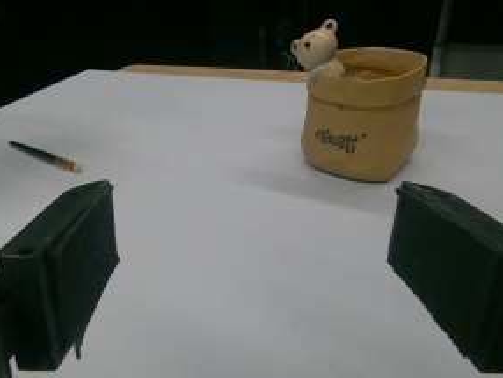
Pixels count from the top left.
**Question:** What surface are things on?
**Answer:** They are on a white tabletop.

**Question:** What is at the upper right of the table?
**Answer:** A tan pot with a bear figure

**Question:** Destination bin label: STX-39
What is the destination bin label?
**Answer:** The destination bin label is STX-39.

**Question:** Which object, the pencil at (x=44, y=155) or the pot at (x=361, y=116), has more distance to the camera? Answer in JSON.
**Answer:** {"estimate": "pencil"}

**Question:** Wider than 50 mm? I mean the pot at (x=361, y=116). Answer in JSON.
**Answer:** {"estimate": true}

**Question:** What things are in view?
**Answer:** A tan pot with a small bear figure on its rim, a dark brush or pencil-like stick, and two dark gripper jaws are in view.

